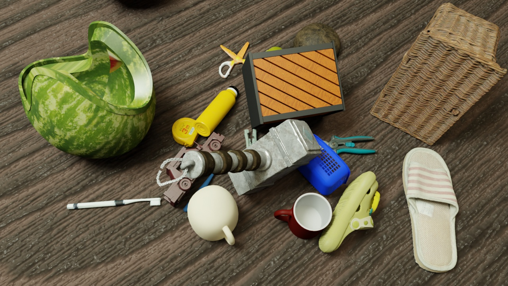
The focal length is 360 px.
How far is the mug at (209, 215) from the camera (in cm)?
69.6
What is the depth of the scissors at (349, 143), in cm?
81.6
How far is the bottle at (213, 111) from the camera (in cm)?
81.7
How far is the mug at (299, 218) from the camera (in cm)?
71.2
